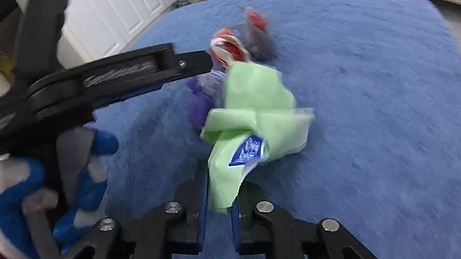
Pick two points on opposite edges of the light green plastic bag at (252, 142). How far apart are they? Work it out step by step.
Real size ≈ 4.8 cm
Edge pixels: (206, 123), (283, 155)
Size in pixels = √((283 - 206)² + (155 - 123)²) = 83 px
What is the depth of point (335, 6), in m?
0.231
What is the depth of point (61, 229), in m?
0.091
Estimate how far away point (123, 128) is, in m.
0.234
